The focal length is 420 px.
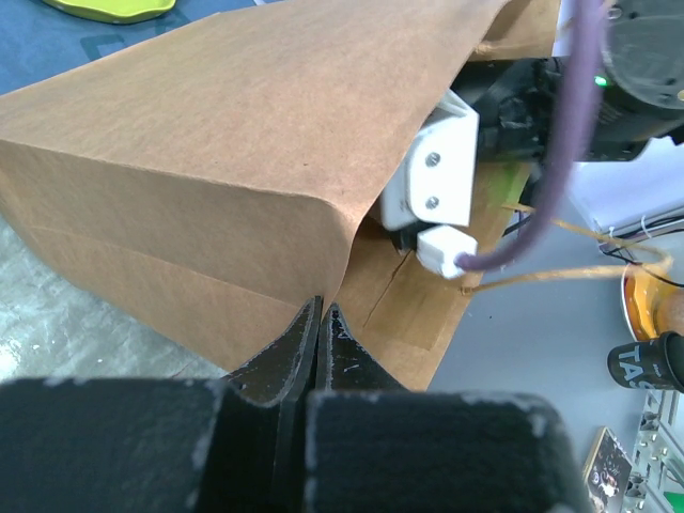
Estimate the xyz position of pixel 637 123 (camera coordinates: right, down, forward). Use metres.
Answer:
(0.114, -0.052, 0.159)

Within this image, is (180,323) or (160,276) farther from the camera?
(180,323)

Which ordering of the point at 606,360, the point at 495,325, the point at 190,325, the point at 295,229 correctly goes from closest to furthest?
1. the point at 295,229
2. the point at 190,325
3. the point at 495,325
4. the point at 606,360

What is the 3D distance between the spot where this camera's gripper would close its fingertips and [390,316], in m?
0.11

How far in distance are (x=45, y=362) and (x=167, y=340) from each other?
0.09 metres

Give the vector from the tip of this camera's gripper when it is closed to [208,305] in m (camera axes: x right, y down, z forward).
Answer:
(-0.056, 0.004, 0.046)

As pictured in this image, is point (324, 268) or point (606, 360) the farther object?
point (606, 360)

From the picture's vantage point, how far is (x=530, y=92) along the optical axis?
0.710 feet

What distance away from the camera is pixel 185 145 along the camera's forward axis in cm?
15.7

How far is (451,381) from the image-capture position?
1.631 feet

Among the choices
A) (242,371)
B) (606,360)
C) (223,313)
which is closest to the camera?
(242,371)

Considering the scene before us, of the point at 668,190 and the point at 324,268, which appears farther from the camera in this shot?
the point at 668,190

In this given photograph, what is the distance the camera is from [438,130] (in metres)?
0.16

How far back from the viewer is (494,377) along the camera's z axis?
1.755 ft

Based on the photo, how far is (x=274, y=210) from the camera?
131 millimetres

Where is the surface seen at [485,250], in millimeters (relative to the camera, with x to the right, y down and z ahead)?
(90, -5, 260)

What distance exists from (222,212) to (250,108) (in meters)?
0.05

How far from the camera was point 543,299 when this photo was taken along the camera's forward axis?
0.64 meters

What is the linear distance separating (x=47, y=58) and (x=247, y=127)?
0.34 m

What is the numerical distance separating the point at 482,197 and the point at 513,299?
388 mm

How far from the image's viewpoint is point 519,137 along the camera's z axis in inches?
8.80

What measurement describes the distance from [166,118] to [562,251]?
27.61 inches

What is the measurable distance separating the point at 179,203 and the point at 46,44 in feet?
1.17

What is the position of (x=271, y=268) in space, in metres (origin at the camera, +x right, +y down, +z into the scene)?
(-0.025, 0.003, 0.151)

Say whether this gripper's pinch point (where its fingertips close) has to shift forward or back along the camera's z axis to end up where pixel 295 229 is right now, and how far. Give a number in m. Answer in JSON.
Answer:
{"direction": "back", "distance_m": 0.018}

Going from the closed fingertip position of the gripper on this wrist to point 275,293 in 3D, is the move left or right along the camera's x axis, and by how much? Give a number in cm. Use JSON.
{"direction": "left", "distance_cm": 1.9}

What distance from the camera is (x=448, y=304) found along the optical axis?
248 mm
